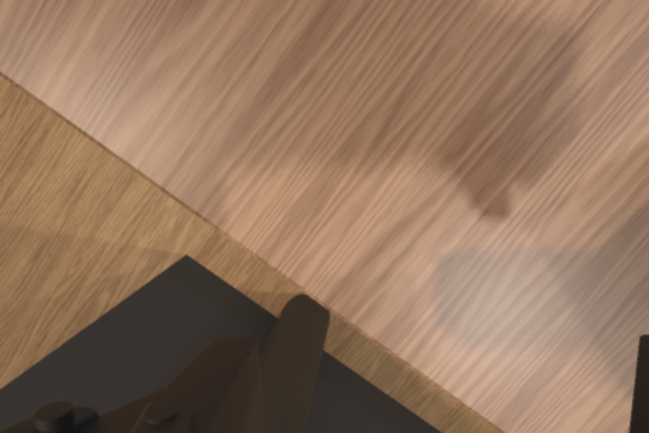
The TCP must translate sideways to align with point x=361, y=111, by 2.1 centimetres left.
According to the wrist camera, point x=108, y=1 sits relative to the claw's center line at 8.4 centimetres up.
Measured along the approach axis, the fingertips are short of point x=108, y=1 by 6.1 centimetres.
The gap between the jaw tips and point x=511, y=321 is about 7.2 centimetres.
Relative to the gripper, point x=108, y=1 is on the left.
